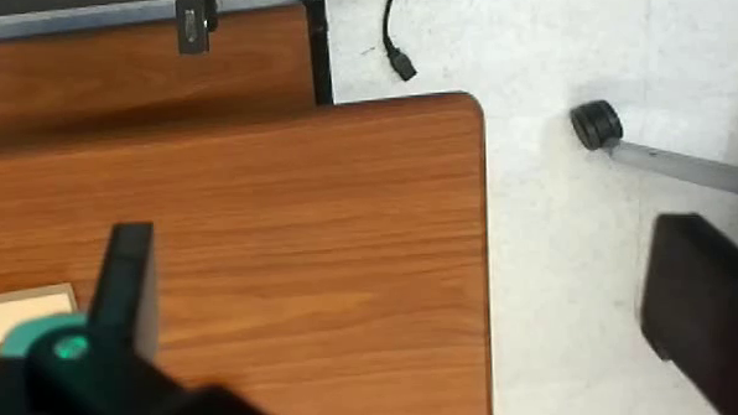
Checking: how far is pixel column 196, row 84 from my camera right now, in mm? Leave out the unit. 1067
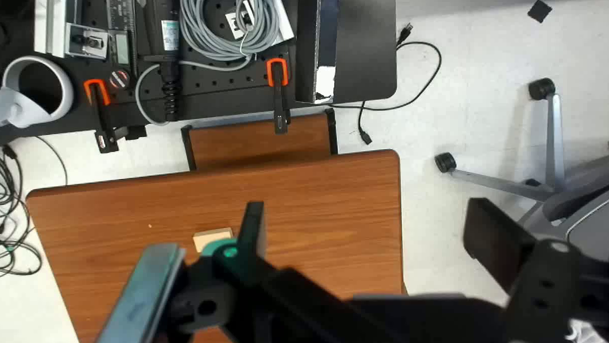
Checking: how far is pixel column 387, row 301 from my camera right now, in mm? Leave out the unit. 95
